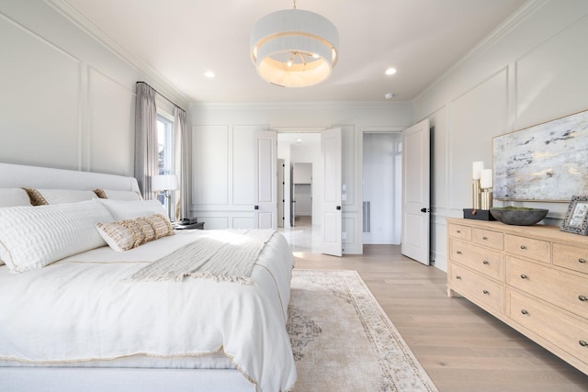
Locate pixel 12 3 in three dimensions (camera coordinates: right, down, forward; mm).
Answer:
(-2206, -1512, 1882)

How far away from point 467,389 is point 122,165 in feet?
12.7

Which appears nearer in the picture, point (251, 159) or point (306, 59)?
point (306, 59)

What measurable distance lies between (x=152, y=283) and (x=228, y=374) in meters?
0.53

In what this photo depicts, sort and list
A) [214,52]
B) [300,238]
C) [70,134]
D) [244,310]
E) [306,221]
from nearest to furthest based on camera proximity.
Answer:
[244,310] < [70,134] < [214,52] < [300,238] < [306,221]

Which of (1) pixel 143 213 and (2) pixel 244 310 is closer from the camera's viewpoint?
(2) pixel 244 310

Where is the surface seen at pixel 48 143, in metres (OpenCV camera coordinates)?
(-2.20, -0.47, 2.15)

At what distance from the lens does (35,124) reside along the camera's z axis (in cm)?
204

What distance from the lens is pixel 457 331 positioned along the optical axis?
2.05m

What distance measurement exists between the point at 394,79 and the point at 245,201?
131 inches

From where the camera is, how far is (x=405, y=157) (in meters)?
4.47

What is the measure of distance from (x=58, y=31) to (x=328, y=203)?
13.3ft

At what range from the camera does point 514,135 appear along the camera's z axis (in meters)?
2.37

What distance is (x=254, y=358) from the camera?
1.00 metres

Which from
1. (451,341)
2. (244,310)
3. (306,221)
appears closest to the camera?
(244,310)

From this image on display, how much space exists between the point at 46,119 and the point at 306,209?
992 centimetres

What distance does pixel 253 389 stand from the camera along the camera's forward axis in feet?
3.48

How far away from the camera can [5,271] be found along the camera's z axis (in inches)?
48.8

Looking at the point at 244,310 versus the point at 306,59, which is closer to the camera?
the point at 244,310

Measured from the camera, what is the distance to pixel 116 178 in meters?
2.72

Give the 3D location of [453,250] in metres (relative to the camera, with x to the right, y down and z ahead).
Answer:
(1.75, 0.60, 2.64)

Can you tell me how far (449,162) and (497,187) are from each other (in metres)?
1.04

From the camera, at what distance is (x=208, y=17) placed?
2.41 metres
